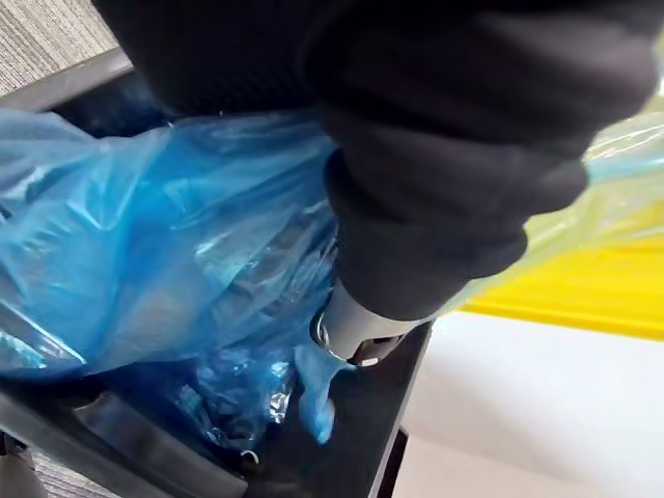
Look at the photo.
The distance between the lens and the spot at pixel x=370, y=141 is 60 mm.
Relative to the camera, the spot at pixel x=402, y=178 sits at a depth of 62 mm.
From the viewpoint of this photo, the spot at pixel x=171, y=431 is 173 mm away.
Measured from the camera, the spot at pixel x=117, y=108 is 123 mm away.
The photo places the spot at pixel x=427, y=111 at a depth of 54 mm.
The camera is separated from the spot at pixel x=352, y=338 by 118 mm.
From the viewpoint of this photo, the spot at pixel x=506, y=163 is 59 mm away.
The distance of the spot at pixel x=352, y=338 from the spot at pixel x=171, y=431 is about 129 mm.
